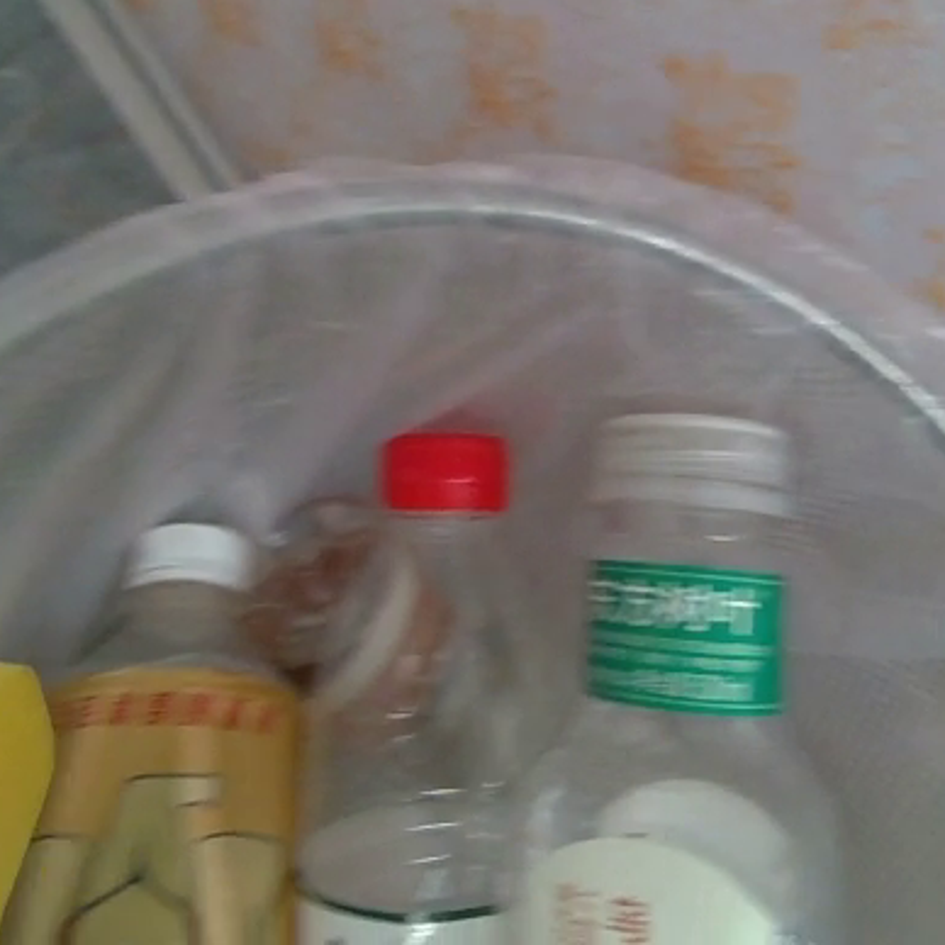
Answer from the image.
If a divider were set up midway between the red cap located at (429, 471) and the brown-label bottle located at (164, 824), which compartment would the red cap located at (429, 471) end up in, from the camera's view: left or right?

Right.

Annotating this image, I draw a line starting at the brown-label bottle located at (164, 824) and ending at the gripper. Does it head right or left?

Right.

